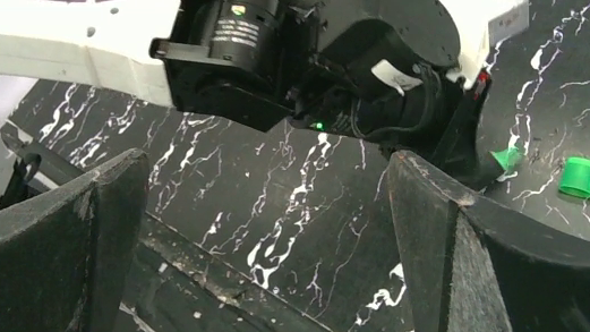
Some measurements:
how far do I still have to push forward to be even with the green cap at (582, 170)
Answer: Roughly 14.2 cm
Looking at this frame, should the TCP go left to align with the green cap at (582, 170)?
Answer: No
